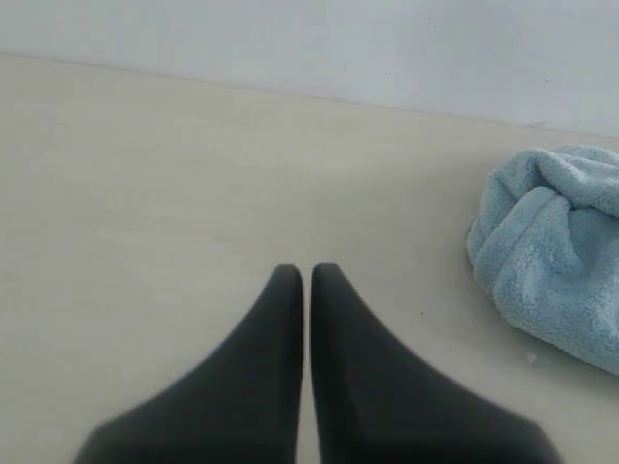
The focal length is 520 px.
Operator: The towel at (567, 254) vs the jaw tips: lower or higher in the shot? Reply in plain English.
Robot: The towel at (567, 254) is higher in the shot.
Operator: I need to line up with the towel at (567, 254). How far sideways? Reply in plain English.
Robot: To line the gripper up with the towel at (567, 254), it needs to move 17.0 centimetres to the right.
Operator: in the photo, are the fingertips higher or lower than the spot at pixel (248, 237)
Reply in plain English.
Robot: In the photo, the fingertips appear lower than the spot at pixel (248, 237).
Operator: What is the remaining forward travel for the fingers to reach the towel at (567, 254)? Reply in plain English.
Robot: The gripper's remaining advance to be level with the towel at (567, 254) is 20.6 centimetres.
